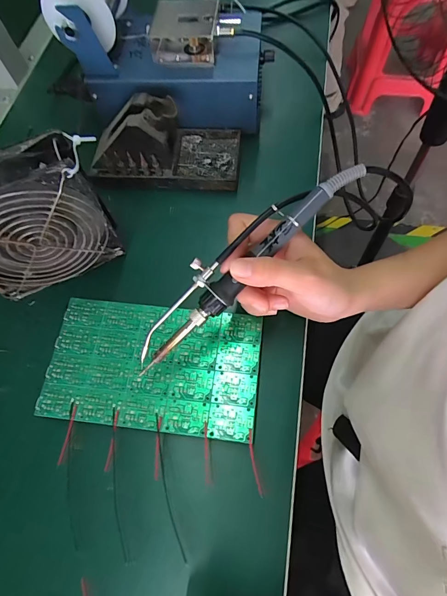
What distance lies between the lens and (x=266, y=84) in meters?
0.422

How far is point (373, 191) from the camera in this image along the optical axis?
1.279 m

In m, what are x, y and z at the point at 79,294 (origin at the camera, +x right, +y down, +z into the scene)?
(-0.140, -0.004, 0.336)

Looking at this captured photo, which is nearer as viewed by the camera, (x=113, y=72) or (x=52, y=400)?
(x=52, y=400)

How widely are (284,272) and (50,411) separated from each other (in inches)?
8.48

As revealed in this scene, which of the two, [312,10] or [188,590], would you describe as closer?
[188,590]

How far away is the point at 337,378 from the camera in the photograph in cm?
45.4

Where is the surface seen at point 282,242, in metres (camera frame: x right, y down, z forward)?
(0.041, -0.039, 0.242)

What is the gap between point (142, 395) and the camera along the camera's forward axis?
28.0 centimetres

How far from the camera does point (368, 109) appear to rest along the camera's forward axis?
146.1 centimetres

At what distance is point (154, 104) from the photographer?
337mm

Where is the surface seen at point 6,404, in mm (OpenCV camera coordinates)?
(-188, 92, 299)

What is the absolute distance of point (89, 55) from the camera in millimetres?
337

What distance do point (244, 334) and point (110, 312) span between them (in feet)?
0.399

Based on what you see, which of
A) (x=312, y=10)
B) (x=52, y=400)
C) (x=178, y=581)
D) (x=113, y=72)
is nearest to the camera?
(x=178, y=581)

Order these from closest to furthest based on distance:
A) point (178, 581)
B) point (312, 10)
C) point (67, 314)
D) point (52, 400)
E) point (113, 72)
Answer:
1. point (178, 581)
2. point (52, 400)
3. point (67, 314)
4. point (113, 72)
5. point (312, 10)

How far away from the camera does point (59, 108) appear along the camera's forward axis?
1.651 feet

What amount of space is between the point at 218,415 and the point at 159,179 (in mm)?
247

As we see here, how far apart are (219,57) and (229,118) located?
0.189 ft

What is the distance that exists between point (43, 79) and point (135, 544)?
1.868 ft

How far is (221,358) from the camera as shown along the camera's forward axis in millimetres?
287

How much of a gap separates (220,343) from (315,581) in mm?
296

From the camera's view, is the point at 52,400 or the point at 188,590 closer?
the point at 188,590
